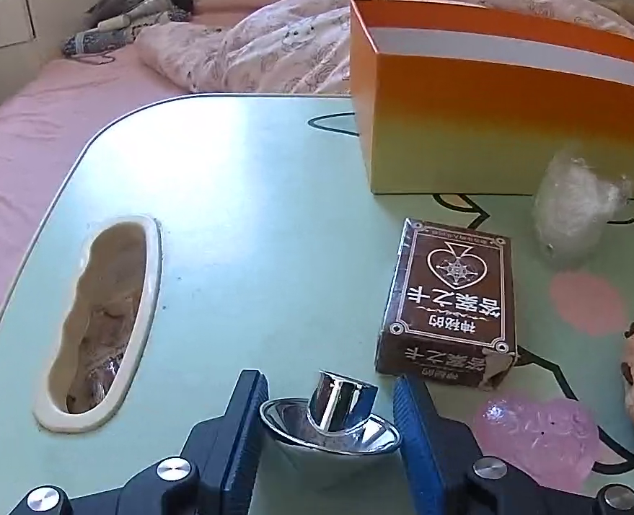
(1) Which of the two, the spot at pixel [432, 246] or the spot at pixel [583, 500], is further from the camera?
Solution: spot at pixel [432, 246]
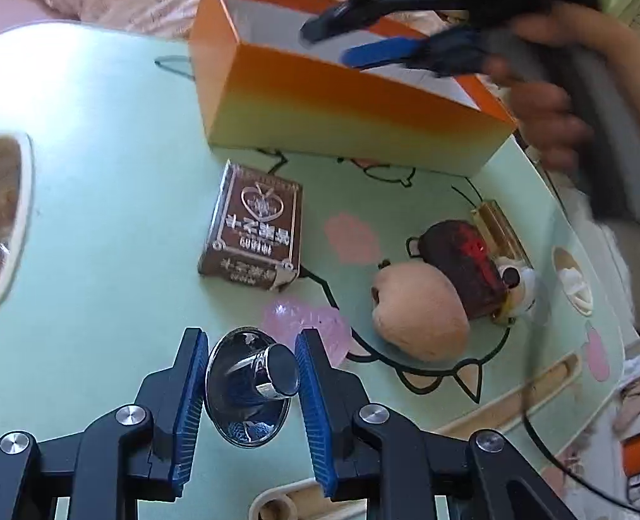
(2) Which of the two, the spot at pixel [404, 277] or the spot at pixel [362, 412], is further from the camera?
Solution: spot at pixel [404, 277]
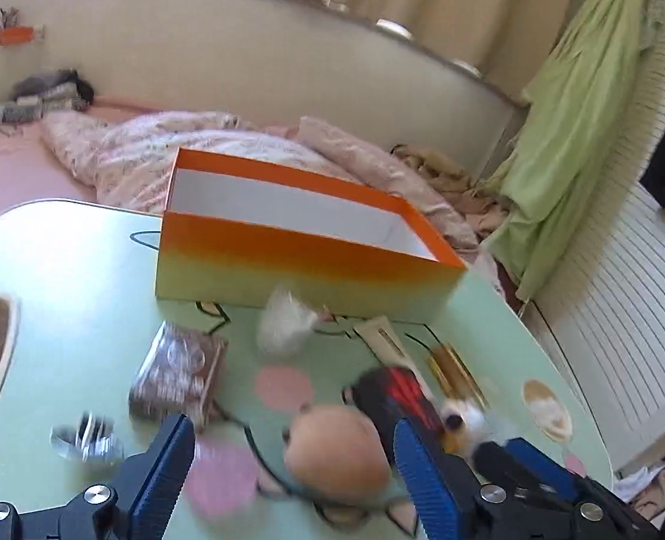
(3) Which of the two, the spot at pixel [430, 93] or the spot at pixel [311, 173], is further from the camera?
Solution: spot at pixel [430, 93]
